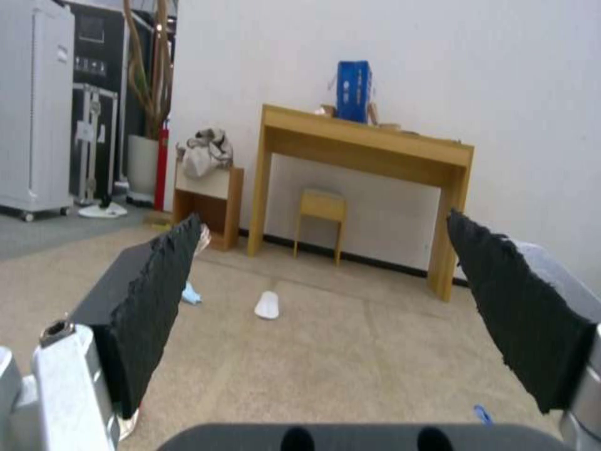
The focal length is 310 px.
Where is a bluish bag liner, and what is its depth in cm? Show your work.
Pixel: (354, 86)
Endpoints: (336, 91), (370, 91)
Span in pixels = 370 - 336 = 34 px
Physical span ≈ 22.0 cm
Distance from the camera = focal length · physical span / span in pixels = 310 · 22.0 / 34 = 200.6 cm
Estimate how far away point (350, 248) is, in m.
2.48
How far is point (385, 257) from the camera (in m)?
2.45
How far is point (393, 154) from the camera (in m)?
2.21
